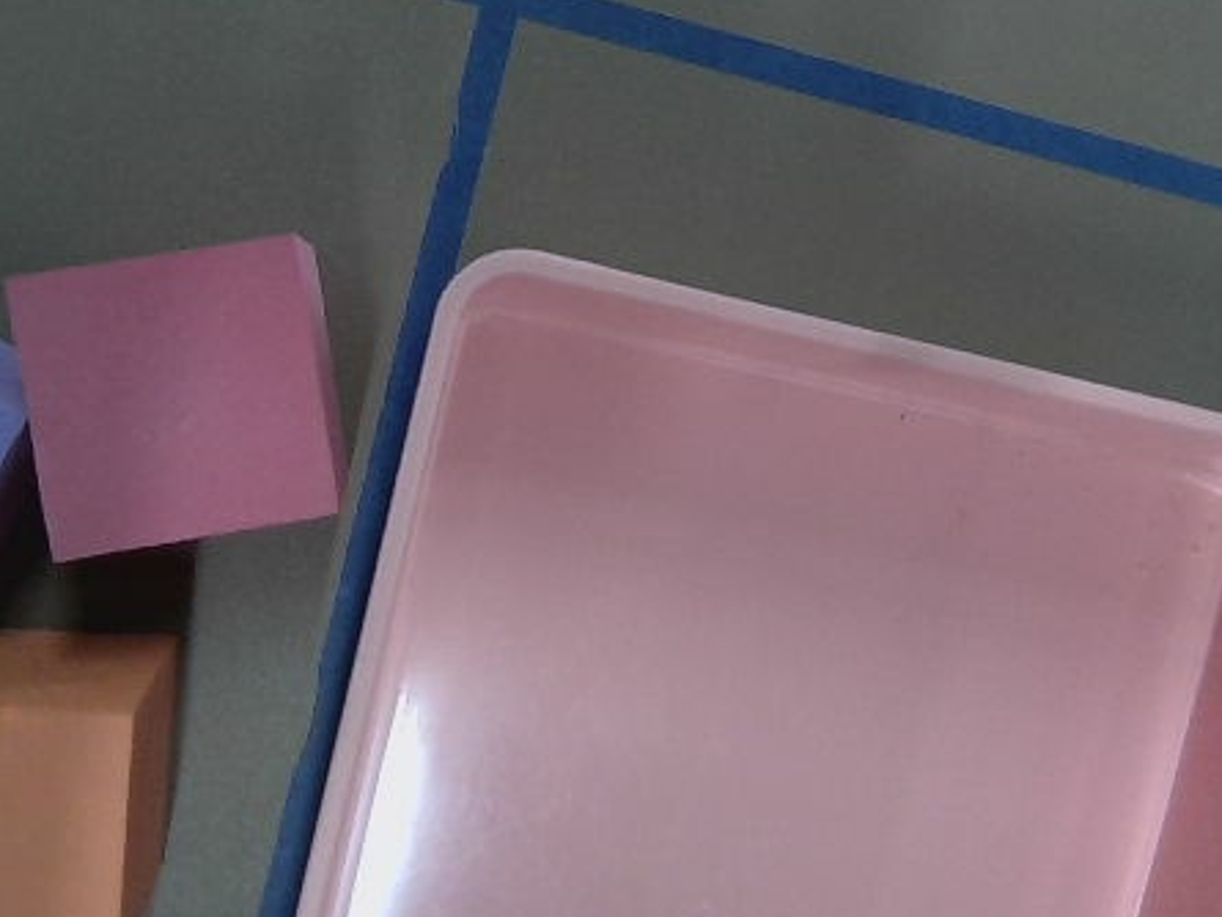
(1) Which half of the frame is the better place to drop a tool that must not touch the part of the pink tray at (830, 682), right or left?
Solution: Left
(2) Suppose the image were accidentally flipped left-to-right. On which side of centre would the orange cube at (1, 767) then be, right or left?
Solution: Right
